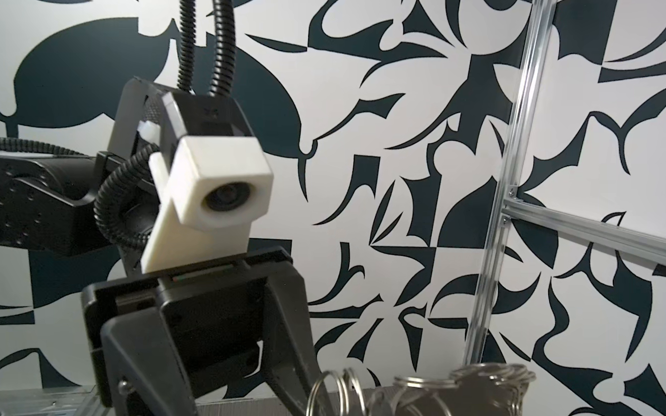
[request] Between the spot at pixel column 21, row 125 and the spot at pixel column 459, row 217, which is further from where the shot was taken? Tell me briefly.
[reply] The spot at pixel column 459, row 217.
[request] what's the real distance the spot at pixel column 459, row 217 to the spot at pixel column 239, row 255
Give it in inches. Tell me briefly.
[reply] Estimated: 26 inches.
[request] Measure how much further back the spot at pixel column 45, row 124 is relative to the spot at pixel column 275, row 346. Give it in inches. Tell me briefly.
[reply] The spot at pixel column 45, row 124 is farther by 16 inches.
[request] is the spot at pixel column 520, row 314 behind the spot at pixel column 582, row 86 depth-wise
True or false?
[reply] True.
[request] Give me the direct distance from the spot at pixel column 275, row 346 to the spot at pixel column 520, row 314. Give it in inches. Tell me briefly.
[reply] I'd say 27 inches.
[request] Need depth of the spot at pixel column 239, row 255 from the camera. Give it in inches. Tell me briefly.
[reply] Roughly 8 inches.
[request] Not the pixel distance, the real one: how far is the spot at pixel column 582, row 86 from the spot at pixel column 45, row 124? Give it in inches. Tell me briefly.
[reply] ~36 inches
